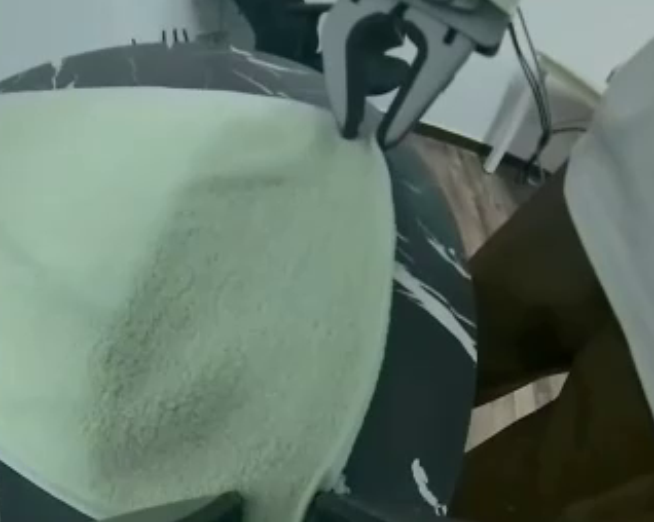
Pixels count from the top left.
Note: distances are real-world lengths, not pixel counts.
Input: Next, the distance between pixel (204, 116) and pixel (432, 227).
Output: Somewhere around 0.186 m.
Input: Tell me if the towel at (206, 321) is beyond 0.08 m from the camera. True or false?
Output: true
